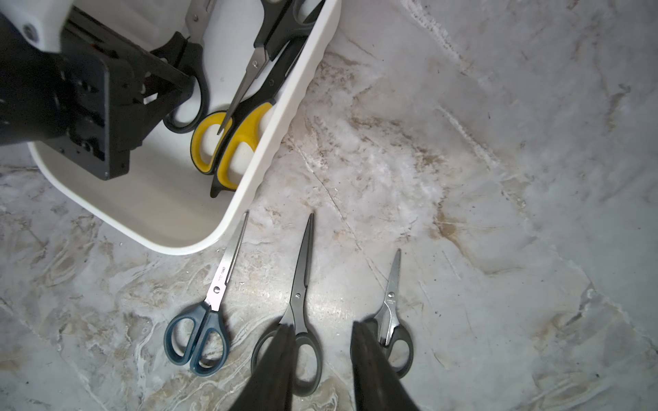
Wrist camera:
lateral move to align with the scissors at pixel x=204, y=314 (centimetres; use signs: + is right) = -12.3
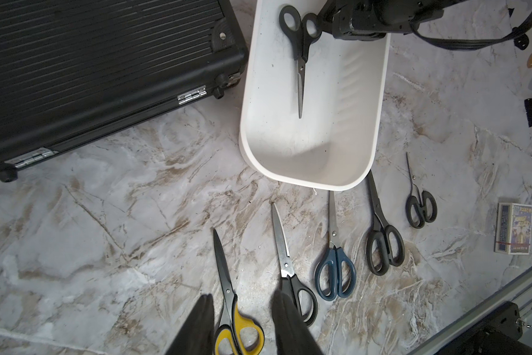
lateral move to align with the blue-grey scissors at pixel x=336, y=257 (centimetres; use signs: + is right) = 13.0
